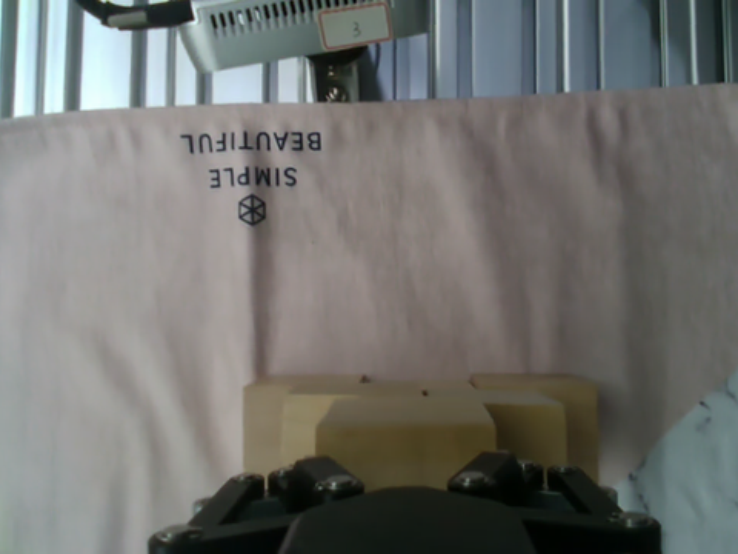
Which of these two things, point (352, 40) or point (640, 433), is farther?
point (640, 433)

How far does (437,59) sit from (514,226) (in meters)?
0.115

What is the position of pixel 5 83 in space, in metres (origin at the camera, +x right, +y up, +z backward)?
(-0.221, 0.118, -0.442)

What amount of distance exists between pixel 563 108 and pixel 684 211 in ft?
0.318

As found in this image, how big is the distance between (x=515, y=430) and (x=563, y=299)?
5.47 inches

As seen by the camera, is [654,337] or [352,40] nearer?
[352,40]

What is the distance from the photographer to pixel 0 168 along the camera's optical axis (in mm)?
431

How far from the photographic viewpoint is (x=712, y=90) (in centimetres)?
41.4

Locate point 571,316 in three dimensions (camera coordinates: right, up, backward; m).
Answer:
(0.122, -0.024, -0.411)

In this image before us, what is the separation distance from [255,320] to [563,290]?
0.609 ft

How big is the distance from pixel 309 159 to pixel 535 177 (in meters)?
0.138

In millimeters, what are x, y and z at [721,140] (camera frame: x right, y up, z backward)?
(216, 83, -412)

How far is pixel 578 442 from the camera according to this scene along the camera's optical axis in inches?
13.84

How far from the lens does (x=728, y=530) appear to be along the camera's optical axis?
15.74 inches

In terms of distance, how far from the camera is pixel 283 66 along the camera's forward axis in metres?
0.434

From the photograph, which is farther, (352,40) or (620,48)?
(620,48)

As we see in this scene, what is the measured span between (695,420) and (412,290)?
0.610ft

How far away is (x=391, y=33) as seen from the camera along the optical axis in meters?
0.242

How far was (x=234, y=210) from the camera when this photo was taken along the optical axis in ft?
1.388

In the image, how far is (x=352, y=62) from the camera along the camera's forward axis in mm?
404

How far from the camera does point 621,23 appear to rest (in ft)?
1.392
